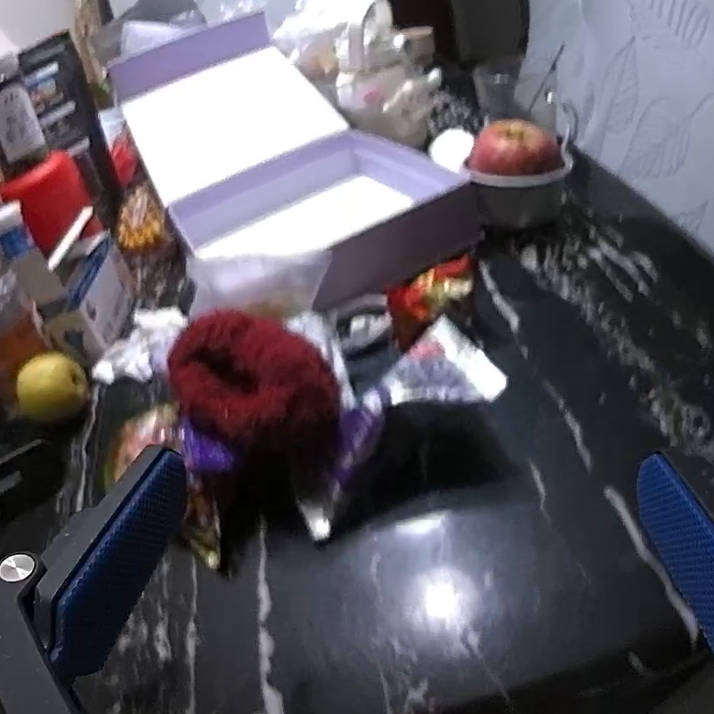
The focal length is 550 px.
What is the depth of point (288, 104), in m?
0.61
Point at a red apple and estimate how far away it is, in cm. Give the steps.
Location: (515, 147)
Endpoints: (473, 147), (559, 147)
Size in the image = 559 - 473 = 86 px
True size ≈ 7.2 cm
Depth = focal length * true size / size in the image = 550 * 7.2 / 86 = 46.0 cm
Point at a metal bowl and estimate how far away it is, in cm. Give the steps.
Location: (515, 204)
Endpoints: (477, 201), (564, 188)
Size in the image = sqrt((564 - 477)^2 + (201 - 188)^2) = 88 px
True size ≈ 7.3 cm
Depth = focal length * true size / size in the image = 550 * 7.3 / 88 = 45.6 cm
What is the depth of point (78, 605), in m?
0.07
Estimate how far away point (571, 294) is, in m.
0.39
